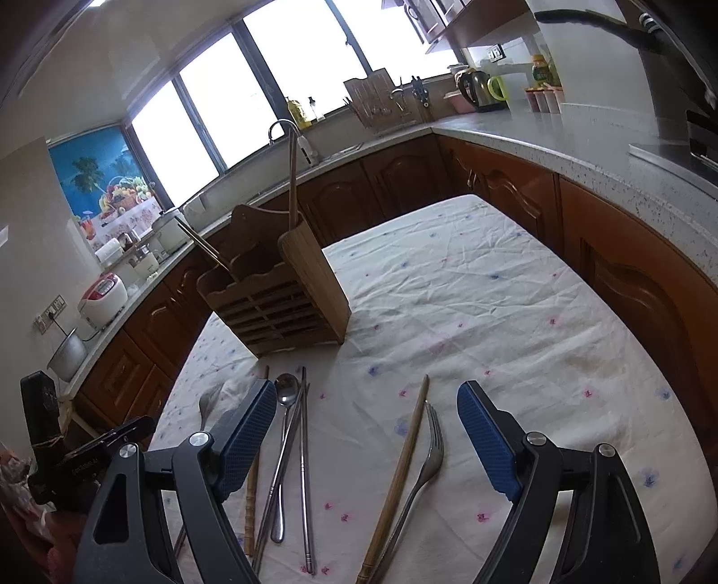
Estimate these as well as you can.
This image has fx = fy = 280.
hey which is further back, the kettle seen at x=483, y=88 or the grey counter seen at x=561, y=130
That's the kettle.

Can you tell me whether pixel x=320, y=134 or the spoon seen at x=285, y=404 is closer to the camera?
The spoon seen at x=285, y=404, by the look of it.

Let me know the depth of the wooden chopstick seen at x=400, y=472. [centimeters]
About 16.6 cm from the camera.

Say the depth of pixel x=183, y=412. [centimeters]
I'd estimate 33.3 cm.

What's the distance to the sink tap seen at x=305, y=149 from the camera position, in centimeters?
I'd estimate 150.7 cm.

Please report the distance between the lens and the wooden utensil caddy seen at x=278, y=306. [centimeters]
Looks like 27.8 cm.

